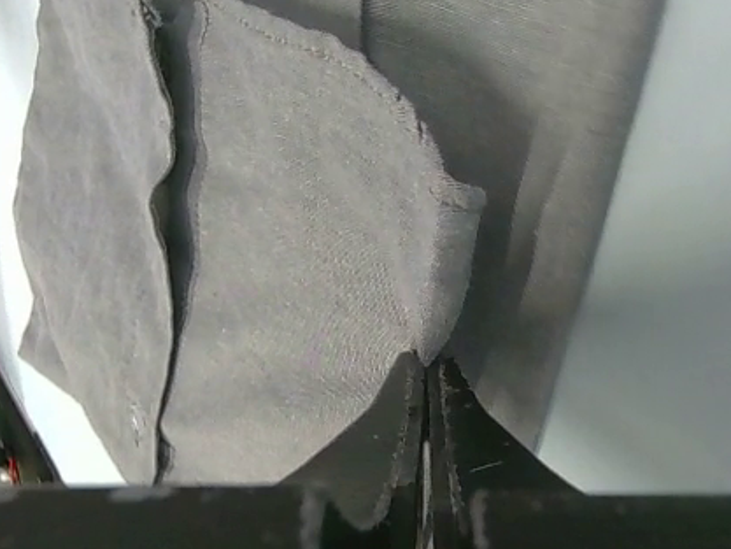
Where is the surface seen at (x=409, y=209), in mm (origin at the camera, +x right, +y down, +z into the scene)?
(10, -15, 153)

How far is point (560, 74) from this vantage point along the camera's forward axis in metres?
0.126

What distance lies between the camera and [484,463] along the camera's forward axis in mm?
85

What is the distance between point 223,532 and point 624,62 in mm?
110

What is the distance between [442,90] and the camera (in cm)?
14.7

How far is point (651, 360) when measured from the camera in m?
0.129

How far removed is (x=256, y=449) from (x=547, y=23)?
0.544 feet

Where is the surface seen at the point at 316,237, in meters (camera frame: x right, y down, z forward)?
(-0.013, -0.010, 0.186)

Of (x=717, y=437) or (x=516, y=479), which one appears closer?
(x=516, y=479)

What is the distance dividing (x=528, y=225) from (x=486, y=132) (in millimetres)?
21

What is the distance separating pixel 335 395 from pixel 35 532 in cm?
15.5

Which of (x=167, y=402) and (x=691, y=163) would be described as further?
(x=167, y=402)

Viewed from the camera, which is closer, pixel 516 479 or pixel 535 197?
pixel 516 479

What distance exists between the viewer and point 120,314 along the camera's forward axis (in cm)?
30.2

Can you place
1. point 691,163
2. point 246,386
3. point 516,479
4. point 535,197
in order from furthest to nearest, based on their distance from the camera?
point 246,386 → point 535,197 → point 691,163 → point 516,479

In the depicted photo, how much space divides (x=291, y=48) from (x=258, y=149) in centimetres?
3.4

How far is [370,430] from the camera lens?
0.326 feet

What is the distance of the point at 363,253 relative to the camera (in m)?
0.171

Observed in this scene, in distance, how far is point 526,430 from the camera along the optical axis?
0.153 meters

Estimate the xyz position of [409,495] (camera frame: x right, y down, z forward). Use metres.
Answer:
(0.005, 0.025, 0.077)

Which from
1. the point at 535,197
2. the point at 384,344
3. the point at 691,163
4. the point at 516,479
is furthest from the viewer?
the point at 384,344

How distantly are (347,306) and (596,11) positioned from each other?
9.3 cm

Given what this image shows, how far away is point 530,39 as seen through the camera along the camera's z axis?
128mm
